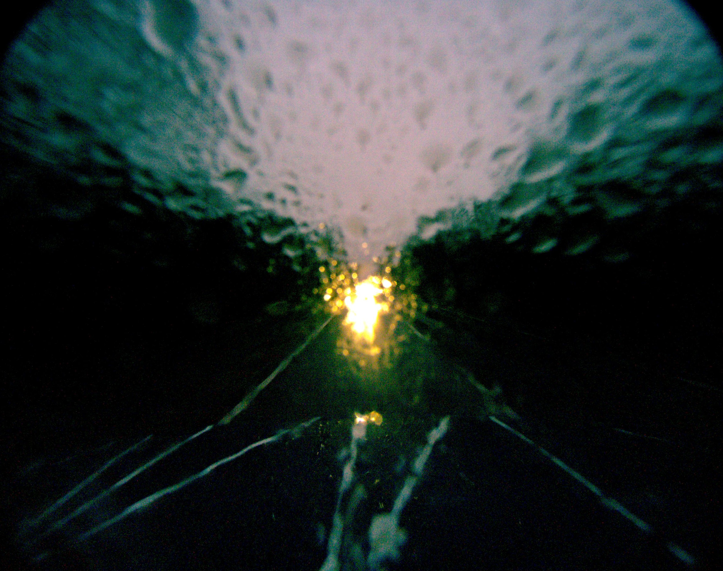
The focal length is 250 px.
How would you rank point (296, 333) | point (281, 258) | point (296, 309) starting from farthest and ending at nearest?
1. point (281, 258)
2. point (296, 309)
3. point (296, 333)

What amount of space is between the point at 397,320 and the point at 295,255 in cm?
2237

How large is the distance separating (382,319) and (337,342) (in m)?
4.98

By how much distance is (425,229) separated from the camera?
62525mm

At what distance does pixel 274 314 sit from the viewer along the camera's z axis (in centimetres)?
1740

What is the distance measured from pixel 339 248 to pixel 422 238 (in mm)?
21952

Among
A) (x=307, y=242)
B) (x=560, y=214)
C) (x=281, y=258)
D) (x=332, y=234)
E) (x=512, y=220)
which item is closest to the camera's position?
(x=560, y=214)

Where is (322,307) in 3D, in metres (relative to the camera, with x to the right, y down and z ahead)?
(-3.44, 1.64, 21.40)

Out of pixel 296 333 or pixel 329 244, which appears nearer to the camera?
pixel 296 333

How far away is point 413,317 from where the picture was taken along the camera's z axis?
12.8 m

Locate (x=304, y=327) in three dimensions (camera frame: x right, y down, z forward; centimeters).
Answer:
(-258, 175, 1129)

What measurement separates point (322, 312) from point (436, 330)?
10.1 m

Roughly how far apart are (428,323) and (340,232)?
5050 cm

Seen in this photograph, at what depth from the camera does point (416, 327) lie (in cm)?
1008

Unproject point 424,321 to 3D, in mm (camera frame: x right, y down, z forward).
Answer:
(2771, 1506, 11438)

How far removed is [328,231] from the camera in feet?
181

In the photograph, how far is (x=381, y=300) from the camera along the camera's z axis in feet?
87.3

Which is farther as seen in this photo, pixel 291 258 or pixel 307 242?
pixel 307 242

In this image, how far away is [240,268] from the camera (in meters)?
22.1

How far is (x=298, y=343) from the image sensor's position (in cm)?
801

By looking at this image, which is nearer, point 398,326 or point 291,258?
point 398,326

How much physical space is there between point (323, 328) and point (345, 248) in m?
48.4

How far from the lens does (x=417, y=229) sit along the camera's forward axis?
204ft
